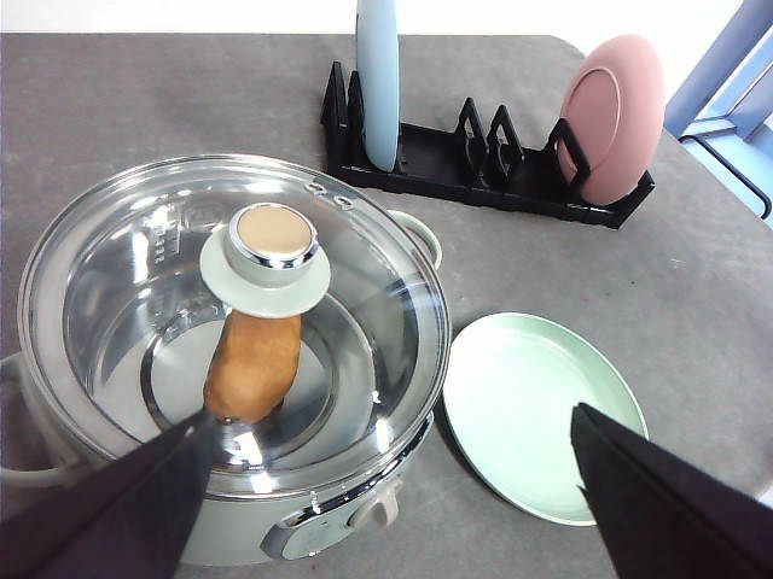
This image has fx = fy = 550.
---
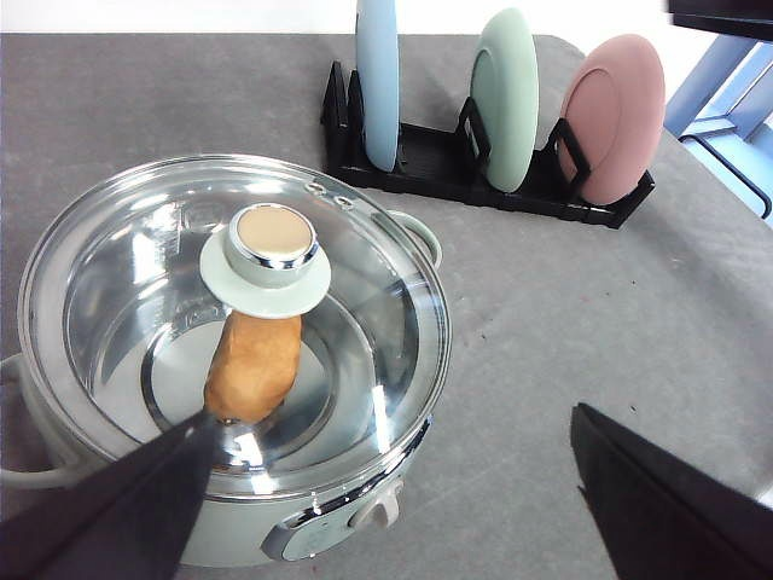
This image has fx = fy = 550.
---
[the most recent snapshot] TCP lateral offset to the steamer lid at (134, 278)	Left 178 mm
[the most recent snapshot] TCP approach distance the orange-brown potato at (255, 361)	199 mm
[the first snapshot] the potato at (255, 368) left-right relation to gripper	Left
